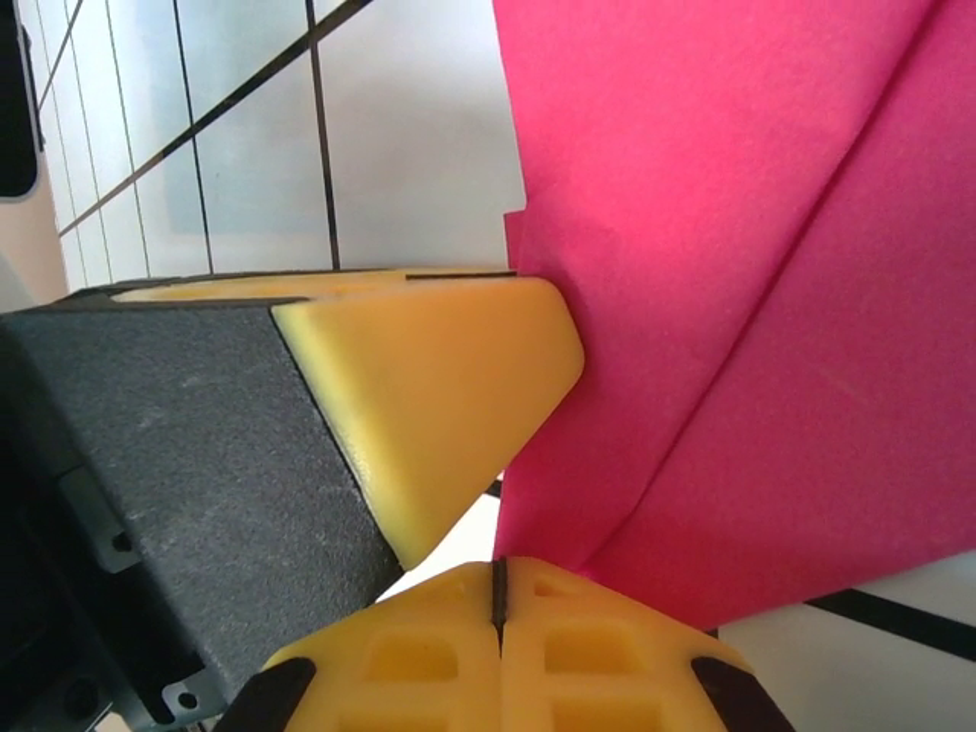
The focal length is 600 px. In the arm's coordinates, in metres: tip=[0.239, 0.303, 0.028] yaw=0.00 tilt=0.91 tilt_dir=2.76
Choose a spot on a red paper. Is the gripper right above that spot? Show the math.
Red paper: at (693, 130)
Where the gripper would land: (563, 565)
Error right in the image ≈ 0.022 m
Error up in the image ≈ 0.066 m
Image right, in the arm's axes = (cos(yaw), sin(yaw)) = (cos(0.00), sin(0.00)) = (1.000, 0.000)
Image up, in the arm's axes = (-sin(yaw), cos(yaw)) = (0.000, 1.000)
Move = error right * image right + error up * image up = 0.022 * (1.000, 0.000) + 0.066 * (0.000, 1.000) = (0.022, 0.066) m
Goal = tip + move = (0.239, 0.303) + (0.022, 0.066) = (0.261, 0.369) m
Distance to move = sqrt(0.022^2 + 0.066^2) = 0.070 m
Lined up (within 0.02 m)? 0.070 >= 0.02, so no
